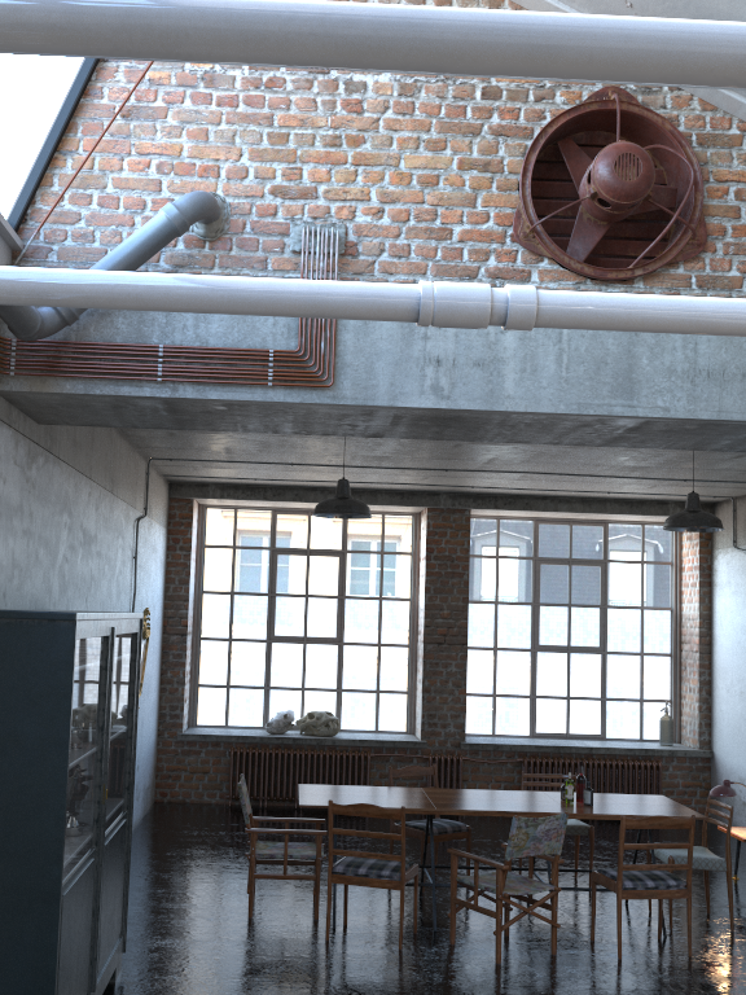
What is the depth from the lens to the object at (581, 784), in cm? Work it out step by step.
Opposite edges: (581, 769), (583, 803)
Actual size parallel to the image plane: about 27.8 cm
Size in the image = sqrt((583 - 581)^2 + (803 - 769)^2) = 34 px
Focal length: about 1150 px
Distance = focal length * actual size / size in the image = 1150 * 27.8 / 34 = 940.3 cm
